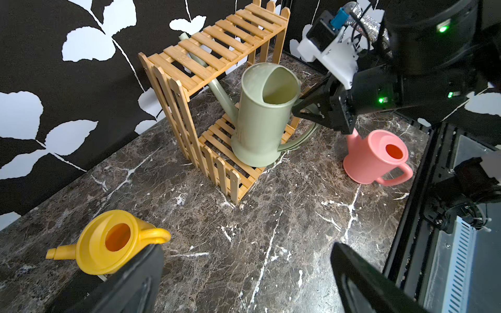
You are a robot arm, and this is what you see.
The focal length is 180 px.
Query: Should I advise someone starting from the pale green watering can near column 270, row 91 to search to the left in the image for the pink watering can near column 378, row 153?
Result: no
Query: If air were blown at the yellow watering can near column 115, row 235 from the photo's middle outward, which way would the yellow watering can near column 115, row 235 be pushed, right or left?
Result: left
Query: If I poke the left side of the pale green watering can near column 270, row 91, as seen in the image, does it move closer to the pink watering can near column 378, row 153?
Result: yes
